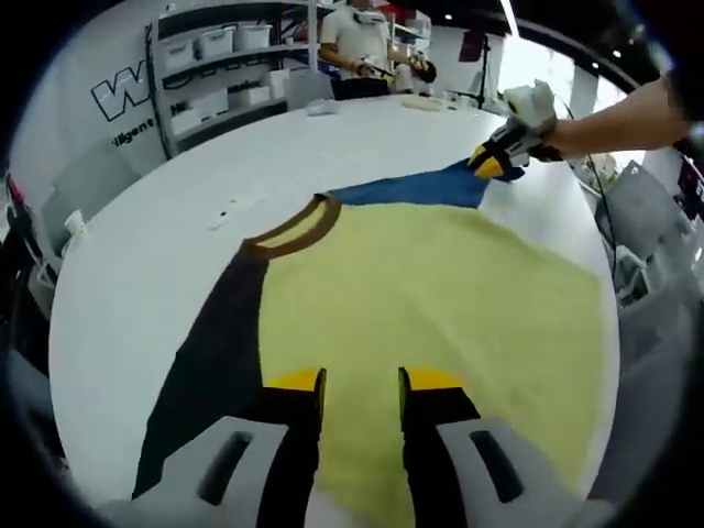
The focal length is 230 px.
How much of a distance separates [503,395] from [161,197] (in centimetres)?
64.0

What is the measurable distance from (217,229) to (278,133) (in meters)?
0.458

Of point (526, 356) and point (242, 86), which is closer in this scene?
point (526, 356)

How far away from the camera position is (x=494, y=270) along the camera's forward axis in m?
0.226

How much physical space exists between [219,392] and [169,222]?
0.306 m

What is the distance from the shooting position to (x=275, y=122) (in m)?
0.699

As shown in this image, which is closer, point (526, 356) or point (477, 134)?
point (526, 356)

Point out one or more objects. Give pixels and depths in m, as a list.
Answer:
- shirt (441, 320): 0.186 m

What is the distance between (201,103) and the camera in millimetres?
1314

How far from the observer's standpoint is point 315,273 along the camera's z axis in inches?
8.62

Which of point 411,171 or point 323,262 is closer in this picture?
point 323,262

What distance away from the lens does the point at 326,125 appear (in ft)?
2.022

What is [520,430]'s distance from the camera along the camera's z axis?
11.2 cm

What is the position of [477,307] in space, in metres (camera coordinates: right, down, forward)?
(0.113, 0.041, 0.195)

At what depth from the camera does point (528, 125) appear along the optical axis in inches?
8.69

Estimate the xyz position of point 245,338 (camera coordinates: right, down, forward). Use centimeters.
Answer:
(-9.1, 6.1, 17.1)

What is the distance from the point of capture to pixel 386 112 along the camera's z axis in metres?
0.781

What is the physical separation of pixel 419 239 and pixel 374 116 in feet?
2.265
